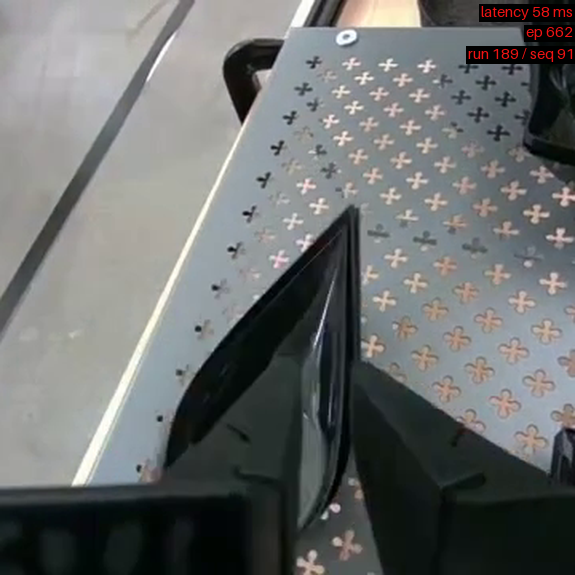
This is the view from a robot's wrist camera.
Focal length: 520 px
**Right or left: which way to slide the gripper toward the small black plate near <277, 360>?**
left

